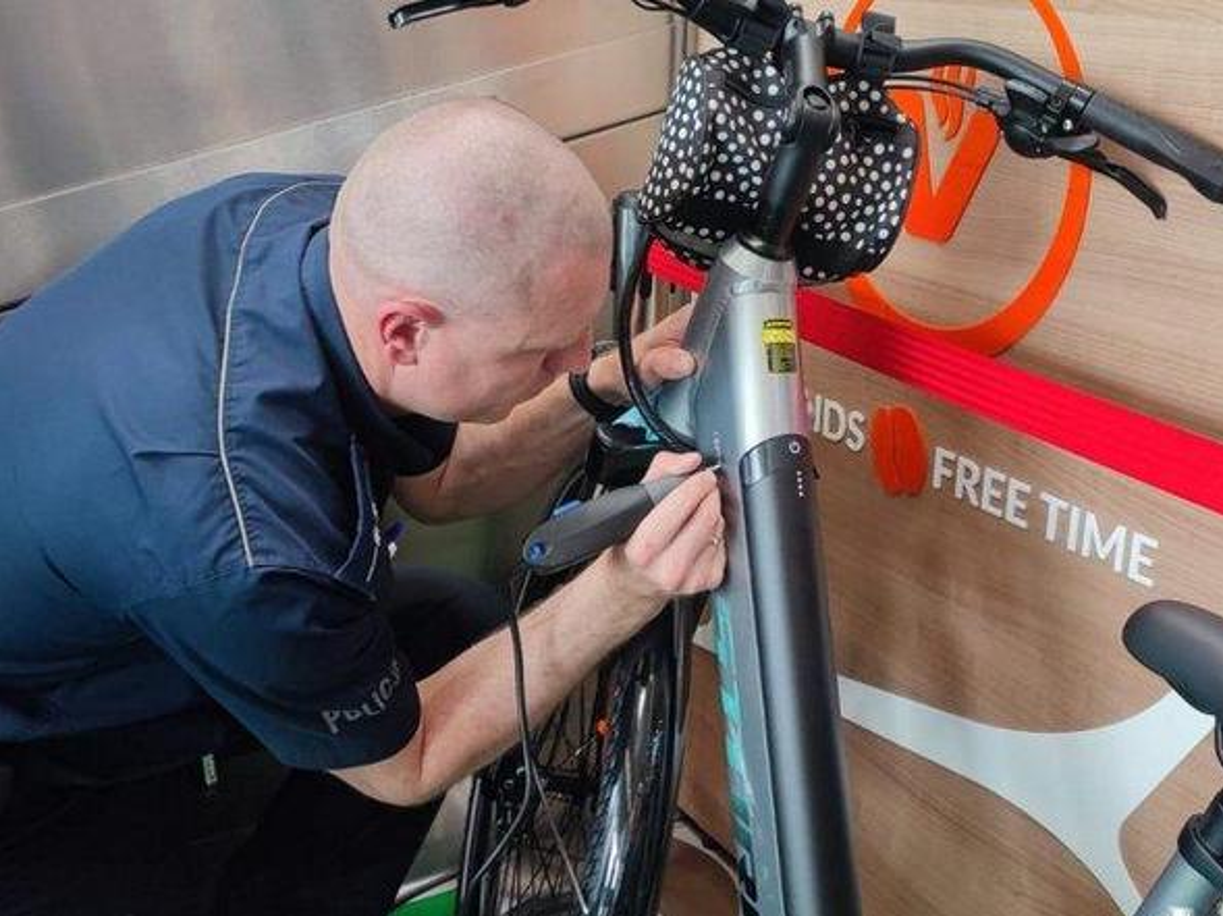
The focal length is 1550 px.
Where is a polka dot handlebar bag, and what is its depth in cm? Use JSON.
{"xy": [742, 156], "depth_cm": 110.0}
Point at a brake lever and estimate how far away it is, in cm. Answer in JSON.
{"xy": [1082, 156], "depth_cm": 108.8}
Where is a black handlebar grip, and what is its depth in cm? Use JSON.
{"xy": [1167, 148], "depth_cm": 104.3}
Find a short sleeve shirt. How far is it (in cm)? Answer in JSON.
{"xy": [142, 507], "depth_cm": 106.0}
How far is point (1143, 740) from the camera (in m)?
1.236
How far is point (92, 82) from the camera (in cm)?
142.5
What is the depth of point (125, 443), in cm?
107.0
